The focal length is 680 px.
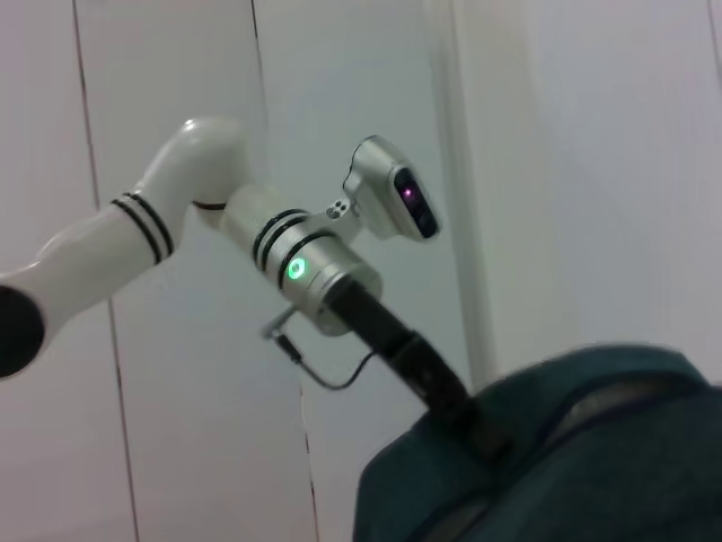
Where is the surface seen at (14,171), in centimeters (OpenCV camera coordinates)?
(-72.9, -21.0, 142.0)

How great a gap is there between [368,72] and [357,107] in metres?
0.072

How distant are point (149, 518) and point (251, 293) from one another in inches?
21.04

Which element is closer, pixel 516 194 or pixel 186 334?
pixel 516 194

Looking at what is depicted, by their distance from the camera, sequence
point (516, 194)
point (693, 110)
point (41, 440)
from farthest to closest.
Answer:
point (41, 440) → point (516, 194) → point (693, 110)

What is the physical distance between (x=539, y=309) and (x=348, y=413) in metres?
0.547

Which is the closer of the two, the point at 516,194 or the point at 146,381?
the point at 516,194

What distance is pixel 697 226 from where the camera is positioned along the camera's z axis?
2.233 feet

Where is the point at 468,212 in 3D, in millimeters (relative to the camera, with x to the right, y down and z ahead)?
(197, -119, 1346)

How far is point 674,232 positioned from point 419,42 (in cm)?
80.0

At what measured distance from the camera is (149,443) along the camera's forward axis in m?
1.470

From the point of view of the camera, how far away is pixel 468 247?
1.356m

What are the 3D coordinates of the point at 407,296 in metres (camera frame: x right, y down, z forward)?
(0.079, 0.047, 1.366)

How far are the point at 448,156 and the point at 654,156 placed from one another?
67.6cm

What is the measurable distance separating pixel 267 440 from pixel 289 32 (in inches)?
33.81

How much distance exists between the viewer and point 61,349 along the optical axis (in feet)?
4.745

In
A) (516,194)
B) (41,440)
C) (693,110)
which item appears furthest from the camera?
(41,440)

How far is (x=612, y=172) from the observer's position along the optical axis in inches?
32.43

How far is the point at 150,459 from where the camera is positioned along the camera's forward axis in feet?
4.831

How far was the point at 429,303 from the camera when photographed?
1362 millimetres

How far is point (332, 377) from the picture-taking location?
1401mm

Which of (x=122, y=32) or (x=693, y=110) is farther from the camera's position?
(x=122, y=32)

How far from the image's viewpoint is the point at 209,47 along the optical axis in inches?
56.18
